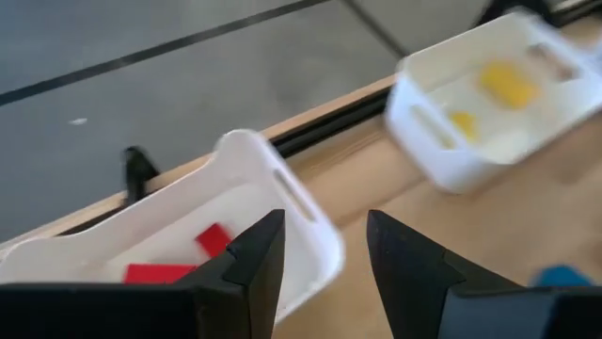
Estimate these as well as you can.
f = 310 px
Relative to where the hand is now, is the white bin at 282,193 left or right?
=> Pretty sure it's left.
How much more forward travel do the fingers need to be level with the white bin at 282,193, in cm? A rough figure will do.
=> 16 centimeters from the fingertips.
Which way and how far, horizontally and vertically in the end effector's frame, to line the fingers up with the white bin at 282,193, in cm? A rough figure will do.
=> Move the gripper 3 centimeters to the left and 6 centimeters down.
